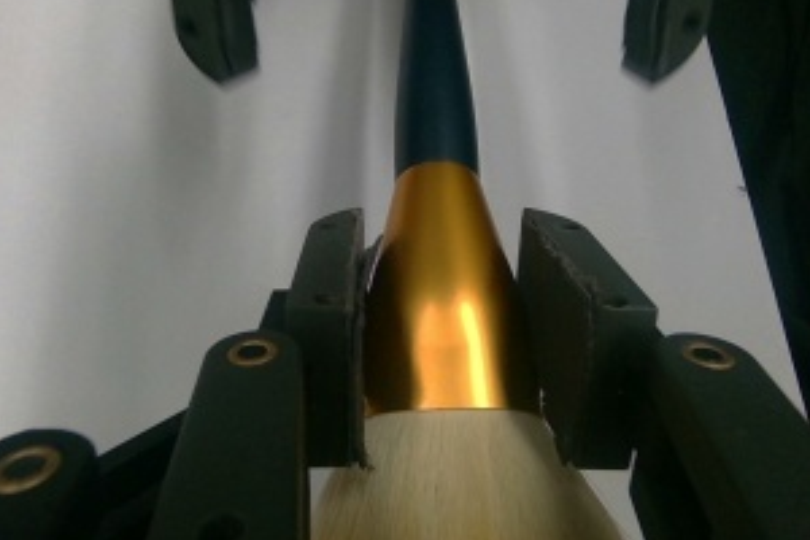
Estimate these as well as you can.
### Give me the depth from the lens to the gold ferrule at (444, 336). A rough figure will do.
8 cm.

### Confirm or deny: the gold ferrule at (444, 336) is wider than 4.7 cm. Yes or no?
No.

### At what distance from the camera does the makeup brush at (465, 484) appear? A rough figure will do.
6 cm.

